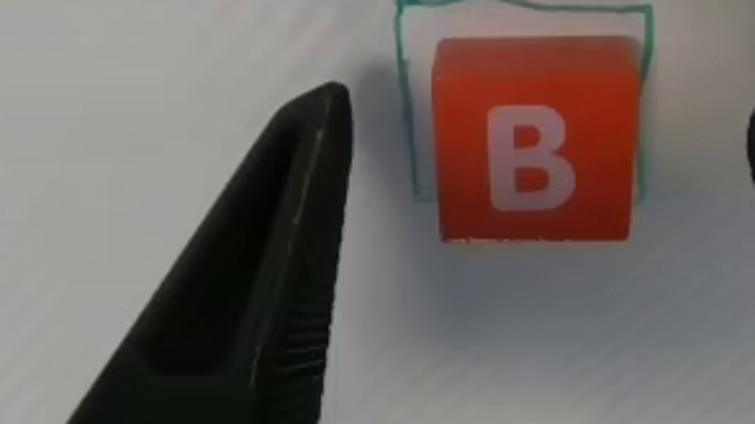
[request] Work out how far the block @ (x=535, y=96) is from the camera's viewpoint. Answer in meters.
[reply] 0.120 meters
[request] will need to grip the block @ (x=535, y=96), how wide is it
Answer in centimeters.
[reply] 3.0 centimeters
